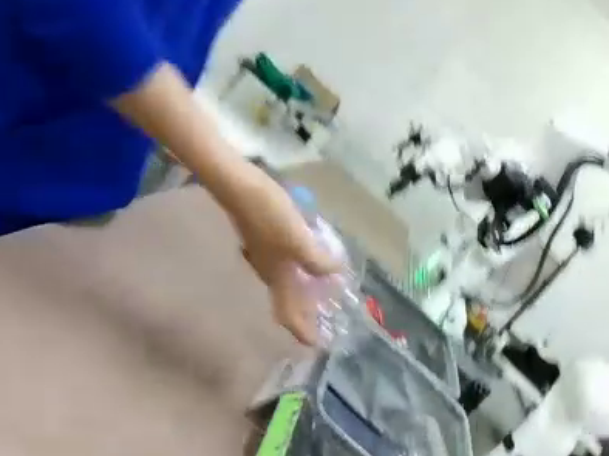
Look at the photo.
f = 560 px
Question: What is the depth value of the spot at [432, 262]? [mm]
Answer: Approximately 2736 mm

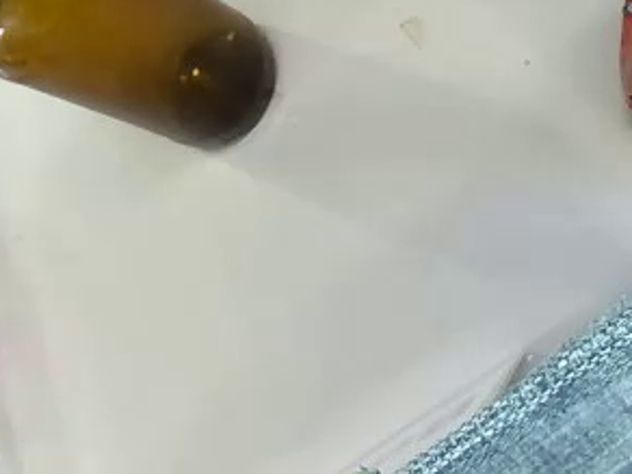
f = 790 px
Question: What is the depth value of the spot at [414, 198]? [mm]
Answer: Approximately 264 mm

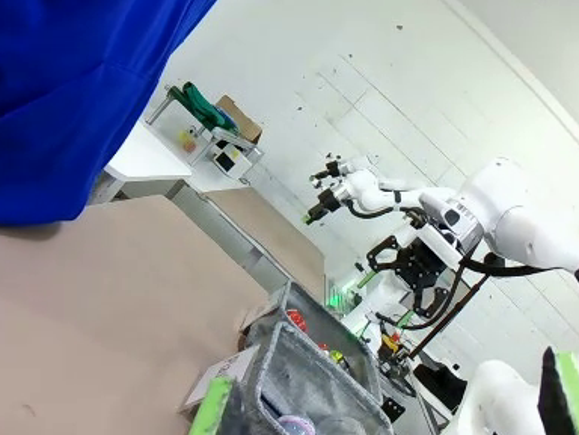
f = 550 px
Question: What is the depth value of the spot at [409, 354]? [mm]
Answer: Approximately 2435 mm

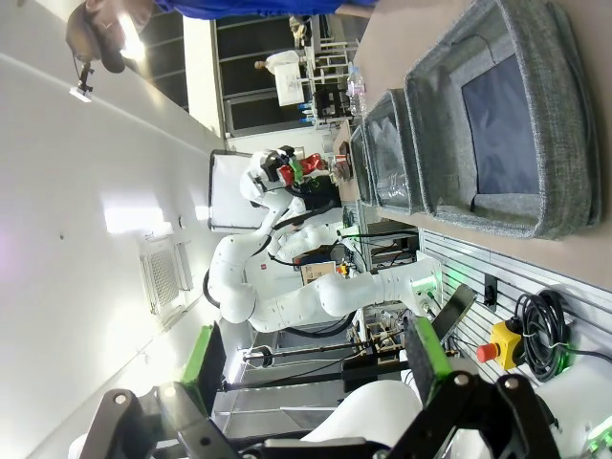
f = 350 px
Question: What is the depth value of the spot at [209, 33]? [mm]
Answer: Approximately 4830 mm

